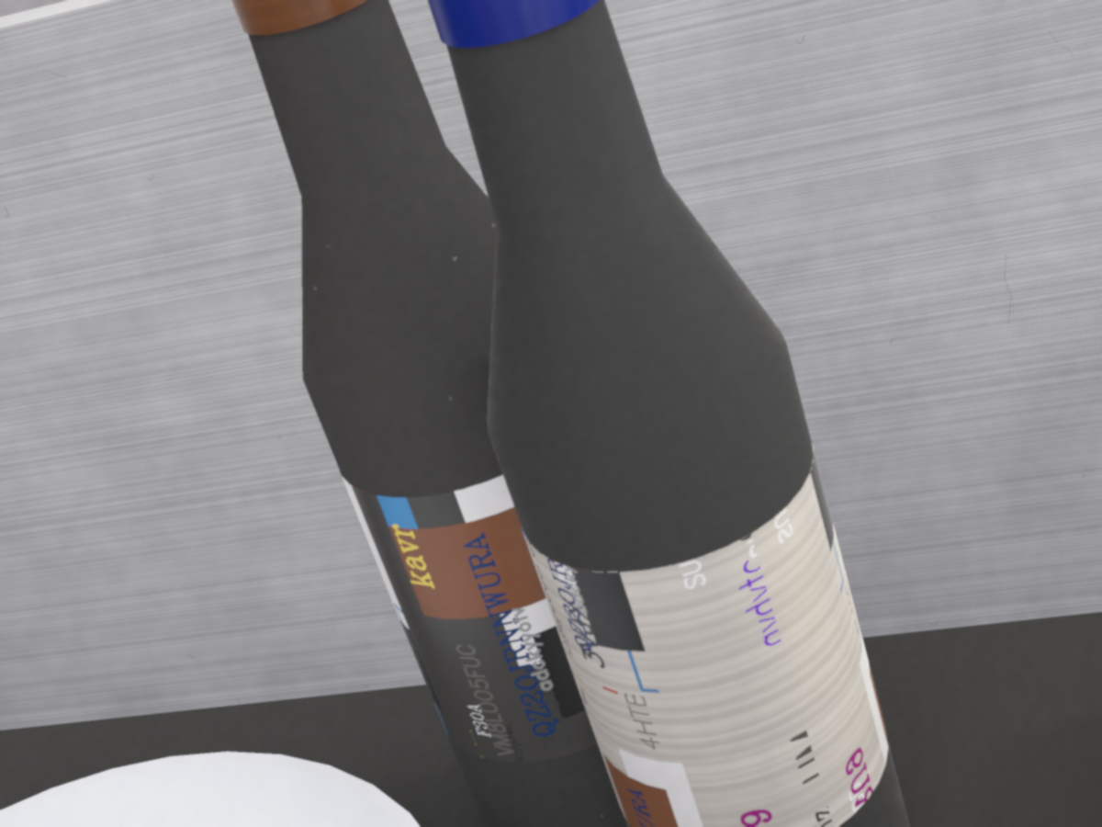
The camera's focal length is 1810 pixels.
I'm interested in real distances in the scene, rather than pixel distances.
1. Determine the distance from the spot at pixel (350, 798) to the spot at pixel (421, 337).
About 4.3 inches.
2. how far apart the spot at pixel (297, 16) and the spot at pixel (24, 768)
About 11.5 inches.
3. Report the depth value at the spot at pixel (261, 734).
About 20.7 inches.
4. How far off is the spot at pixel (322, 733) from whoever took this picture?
About 20.4 inches.
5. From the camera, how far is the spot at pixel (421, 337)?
About 14.5 inches.
